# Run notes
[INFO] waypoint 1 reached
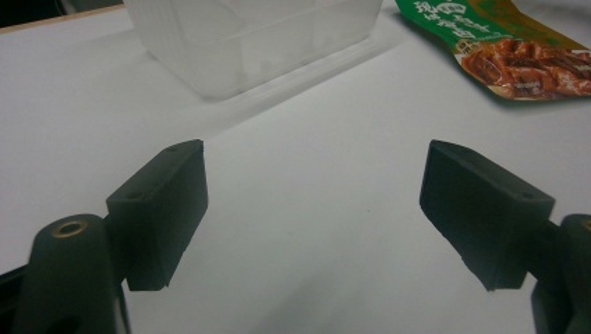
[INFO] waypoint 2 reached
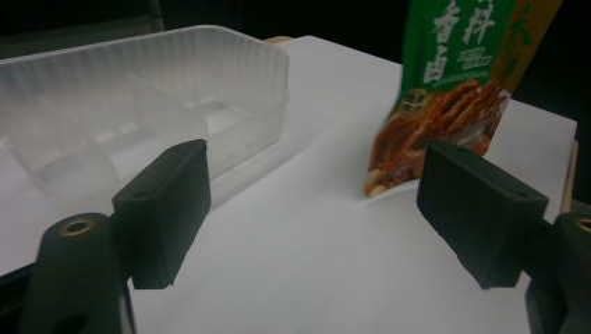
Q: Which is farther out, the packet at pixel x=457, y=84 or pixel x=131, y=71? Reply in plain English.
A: Pixel x=131, y=71.
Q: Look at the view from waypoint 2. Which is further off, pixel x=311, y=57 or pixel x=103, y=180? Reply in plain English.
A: Pixel x=311, y=57 lies farther out.
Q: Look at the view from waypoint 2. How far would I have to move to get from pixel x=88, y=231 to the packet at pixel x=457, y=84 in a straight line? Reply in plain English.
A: Somewhere around 0.252 metres.
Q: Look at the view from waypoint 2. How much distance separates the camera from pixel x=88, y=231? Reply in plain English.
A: Pixel x=88, y=231 sits about 0.066 metres away.
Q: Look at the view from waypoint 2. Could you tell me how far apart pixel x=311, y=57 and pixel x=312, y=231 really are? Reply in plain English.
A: Estimated: 0.417 metres.
